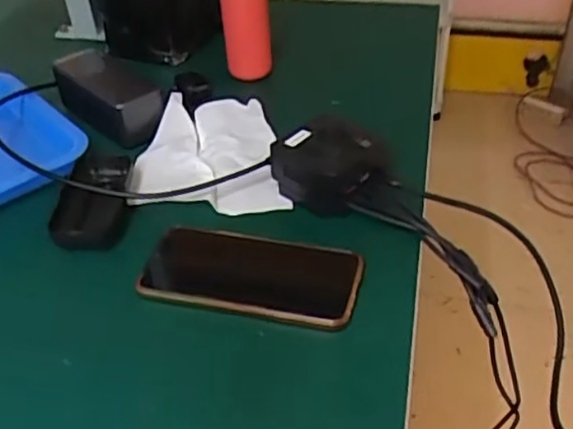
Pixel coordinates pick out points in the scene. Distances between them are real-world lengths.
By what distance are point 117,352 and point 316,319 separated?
142mm

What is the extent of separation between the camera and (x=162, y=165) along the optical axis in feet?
2.067

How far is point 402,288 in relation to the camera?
1.627ft

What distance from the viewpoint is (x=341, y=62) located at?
1148mm

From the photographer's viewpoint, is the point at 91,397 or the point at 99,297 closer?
the point at 91,397

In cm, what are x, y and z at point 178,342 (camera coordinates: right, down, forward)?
(-7.8, 9.3, 47.6)

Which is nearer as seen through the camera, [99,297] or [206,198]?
[99,297]

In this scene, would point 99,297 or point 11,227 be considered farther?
point 11,227

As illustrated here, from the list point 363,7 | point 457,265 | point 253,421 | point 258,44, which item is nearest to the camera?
point 253,421

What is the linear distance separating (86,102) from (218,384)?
361 mm

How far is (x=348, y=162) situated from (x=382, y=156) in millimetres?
42

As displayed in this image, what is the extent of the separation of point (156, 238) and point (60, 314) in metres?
0.101

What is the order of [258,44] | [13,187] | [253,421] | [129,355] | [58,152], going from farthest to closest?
[258,44], [58,152], [13,187], [129,355], [253,421]

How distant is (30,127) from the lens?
691 millimetres

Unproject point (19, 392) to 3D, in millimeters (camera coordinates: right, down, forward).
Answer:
(-179, 120, 443)

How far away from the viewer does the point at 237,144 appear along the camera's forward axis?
656 millimetres

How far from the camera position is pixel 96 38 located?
875 mm

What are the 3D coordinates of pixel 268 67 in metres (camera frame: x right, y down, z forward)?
(-0.024, -0.204, 0.927)

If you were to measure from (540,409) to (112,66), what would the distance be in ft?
3.735

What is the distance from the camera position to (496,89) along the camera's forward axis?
2.538 meters

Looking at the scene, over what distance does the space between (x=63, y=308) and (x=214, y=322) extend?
0.114 meters

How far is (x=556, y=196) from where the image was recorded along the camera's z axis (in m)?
1.980

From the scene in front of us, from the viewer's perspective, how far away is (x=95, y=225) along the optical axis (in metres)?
0.546
